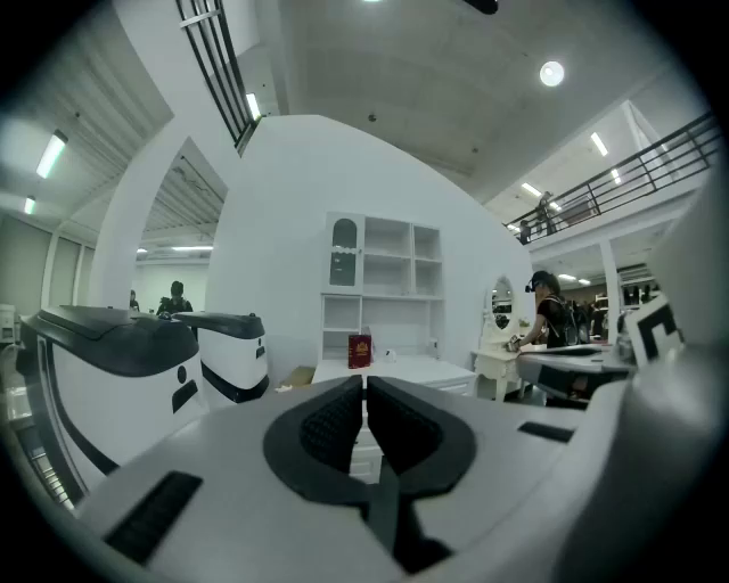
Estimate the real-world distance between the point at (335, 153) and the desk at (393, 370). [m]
2.29
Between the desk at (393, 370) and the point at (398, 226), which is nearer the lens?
desk at (393, 370)
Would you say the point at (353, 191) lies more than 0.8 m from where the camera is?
Yep
